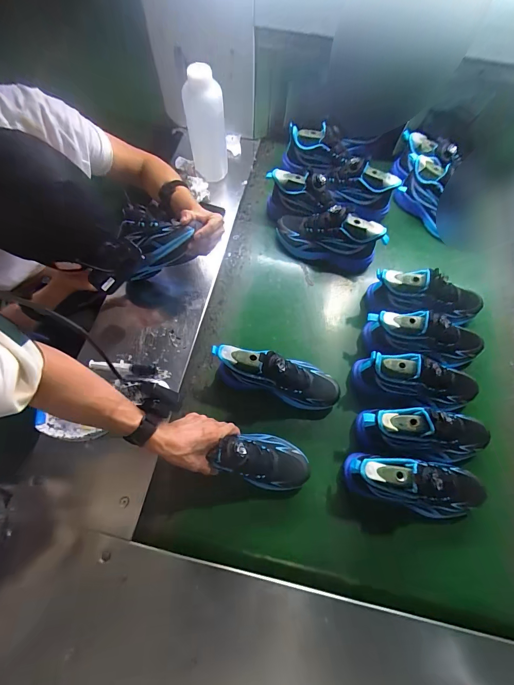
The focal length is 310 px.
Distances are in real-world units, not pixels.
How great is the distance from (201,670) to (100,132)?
100.8 centimetres

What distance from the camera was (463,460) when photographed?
0.627m

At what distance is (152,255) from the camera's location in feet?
2.065

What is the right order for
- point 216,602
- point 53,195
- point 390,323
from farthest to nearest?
point 390,323, point 216,602, point 53,195

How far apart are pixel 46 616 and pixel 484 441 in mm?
837

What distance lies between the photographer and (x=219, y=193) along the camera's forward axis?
88.1 cm

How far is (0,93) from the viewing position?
1.765ft

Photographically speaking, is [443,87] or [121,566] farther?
[443,87]

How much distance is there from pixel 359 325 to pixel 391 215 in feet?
1.136

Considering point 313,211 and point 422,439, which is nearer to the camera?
point 422,439

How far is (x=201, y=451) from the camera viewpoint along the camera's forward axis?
50.7cm

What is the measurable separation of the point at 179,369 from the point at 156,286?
0.777 ft

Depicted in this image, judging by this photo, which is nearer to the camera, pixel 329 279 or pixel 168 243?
pixel 168 243

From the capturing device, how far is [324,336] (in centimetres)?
75.6

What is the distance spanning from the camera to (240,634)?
0.502 metres

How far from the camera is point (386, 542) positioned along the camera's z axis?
0.579 metres

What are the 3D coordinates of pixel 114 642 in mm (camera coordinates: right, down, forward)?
(-224, 471, 490)

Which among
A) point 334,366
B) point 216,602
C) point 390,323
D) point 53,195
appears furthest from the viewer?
point 334,366

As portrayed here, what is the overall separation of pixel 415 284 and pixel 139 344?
0.616m

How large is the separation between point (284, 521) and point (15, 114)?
2.906 ft

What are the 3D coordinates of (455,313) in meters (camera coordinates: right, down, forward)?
(0.454, -0.066, 0.715)

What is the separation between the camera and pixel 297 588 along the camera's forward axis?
52.9 centimetres

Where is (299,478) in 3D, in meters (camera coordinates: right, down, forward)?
(0.080, 0.255, 0.584)
